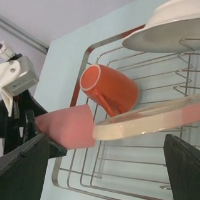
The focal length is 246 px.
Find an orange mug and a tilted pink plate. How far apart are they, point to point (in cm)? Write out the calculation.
Orange mug: pixel (108, 88), depth ≈ 45.1 cm
Tilted pink plate: pixel (174, 113), depth ≈ 24.1 cm
Difference across the image ≈ 7.8 cm
Depth difference = 45.1 - 24.1 = 21.0 cm
Total distance = sqrt(difference across the image^2 + depth difference^2) = sqrt(7.8^2 + 21.0^2) = 22.4 cm
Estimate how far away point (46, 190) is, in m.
0.658
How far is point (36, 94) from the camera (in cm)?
87.1
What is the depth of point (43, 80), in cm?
87.7
